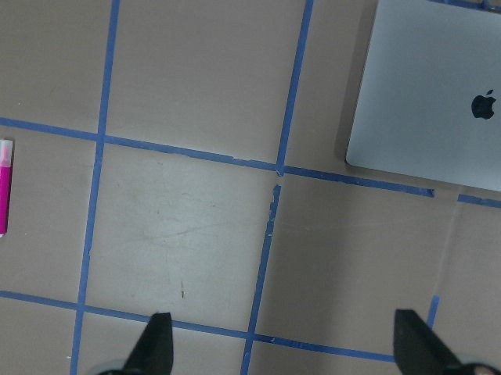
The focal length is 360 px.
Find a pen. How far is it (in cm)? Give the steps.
Location: (4, 188)
Edge pixels: (6, 139), (6, 232)
Size in pixels = 232 − 139 = 93 px
Physical size ≈ 12.7 cm
Depth = focal length × physical size / size in pixels = 360 × 12.7 / 93 = 49.2 cm
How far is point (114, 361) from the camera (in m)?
0.52
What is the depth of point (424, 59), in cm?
45.0
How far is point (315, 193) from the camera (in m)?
0.48
